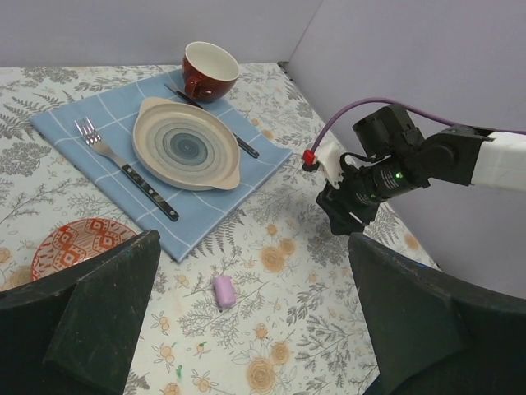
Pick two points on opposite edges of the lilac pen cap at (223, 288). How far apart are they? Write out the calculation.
Real span ≈ 4.3 cm
Opposite edges: (220, 275), (228, 306)
Apparent span = √((228 − 220)² + (306 − 275)²) = 32 px
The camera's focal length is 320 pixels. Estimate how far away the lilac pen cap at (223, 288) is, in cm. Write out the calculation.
Distance = focal length × real span ÷ apparent span = 320 × 4.3 ÷ 32 = 43.0 cm
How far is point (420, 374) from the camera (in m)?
0.085
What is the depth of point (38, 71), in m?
0.531
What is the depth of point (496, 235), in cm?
64.7
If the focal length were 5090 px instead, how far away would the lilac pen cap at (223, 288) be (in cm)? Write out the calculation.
Distance = focal length × real span ÷ apparent span = 5090 × 4.3 ÷ 32 = 684.0 cm
